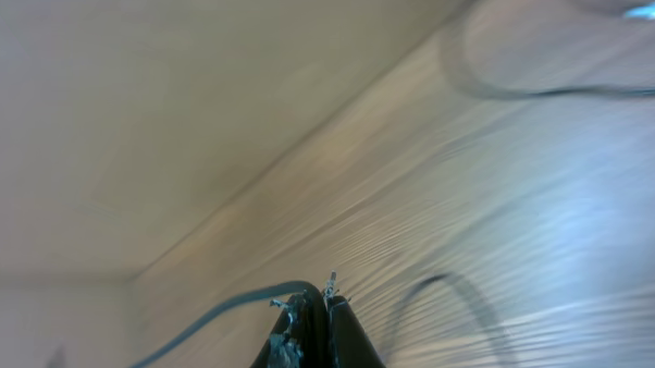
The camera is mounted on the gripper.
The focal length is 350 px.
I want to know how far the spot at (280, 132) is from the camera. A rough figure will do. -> ~0.61 m
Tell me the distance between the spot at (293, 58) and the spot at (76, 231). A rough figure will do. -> ~0.59 m
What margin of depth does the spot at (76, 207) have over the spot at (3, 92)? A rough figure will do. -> ~0.24 m
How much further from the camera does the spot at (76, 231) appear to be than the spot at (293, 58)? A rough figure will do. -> ~0.24 m
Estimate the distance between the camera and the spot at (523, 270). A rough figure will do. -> ~0.39 m
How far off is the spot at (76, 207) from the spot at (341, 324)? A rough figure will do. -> ~0.74 m
